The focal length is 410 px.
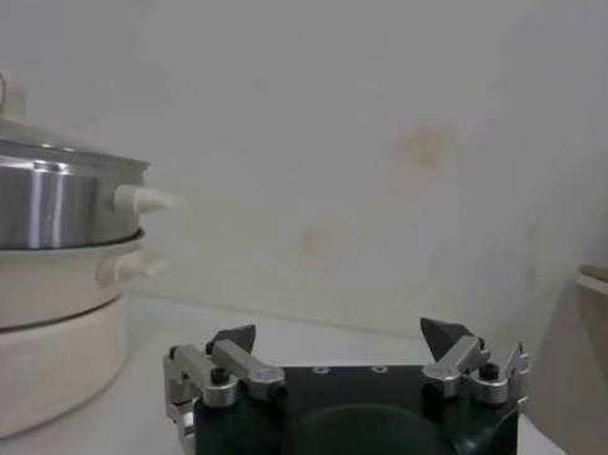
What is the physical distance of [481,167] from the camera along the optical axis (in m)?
0.653

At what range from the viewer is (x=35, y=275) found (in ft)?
0.970

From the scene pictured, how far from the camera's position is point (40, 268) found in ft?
0.971

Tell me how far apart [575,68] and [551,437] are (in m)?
0.629

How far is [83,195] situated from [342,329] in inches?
18.29

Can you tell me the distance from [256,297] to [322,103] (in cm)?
33.7

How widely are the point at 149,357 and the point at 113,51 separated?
487mm

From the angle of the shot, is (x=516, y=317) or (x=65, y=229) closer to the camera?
(x=65, y=229)

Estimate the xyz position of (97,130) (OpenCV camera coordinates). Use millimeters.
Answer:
(-337, -158, 680)

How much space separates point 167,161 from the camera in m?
0.680

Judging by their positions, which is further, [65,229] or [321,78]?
[321,78]

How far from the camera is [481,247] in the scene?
66.6 cm

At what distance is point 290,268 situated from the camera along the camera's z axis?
2.246 ft

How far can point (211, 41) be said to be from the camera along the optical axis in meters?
0.654

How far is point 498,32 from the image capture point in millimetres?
629

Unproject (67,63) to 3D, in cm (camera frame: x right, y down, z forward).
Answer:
(-37.9, -26.3, 67.1)
